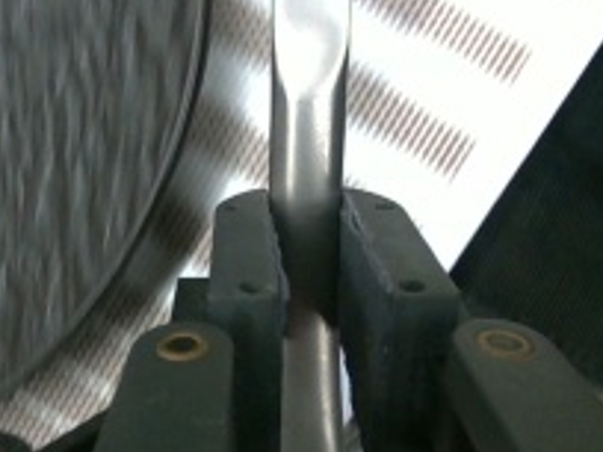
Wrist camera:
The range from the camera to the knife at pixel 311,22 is 8 centimetres.
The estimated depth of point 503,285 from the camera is 30 centimetres.
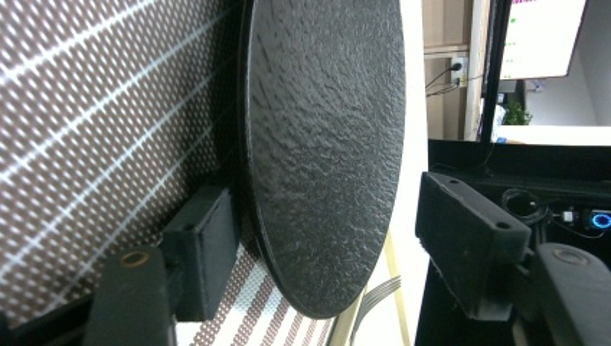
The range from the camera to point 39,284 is 6 centimetres.
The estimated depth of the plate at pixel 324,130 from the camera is 15 centimetres.
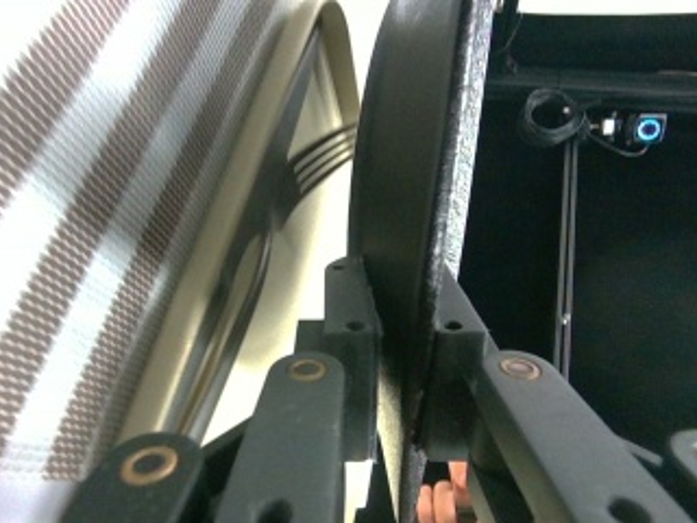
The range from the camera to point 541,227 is 128 centimetres.
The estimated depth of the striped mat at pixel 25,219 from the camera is 8 centimetres.
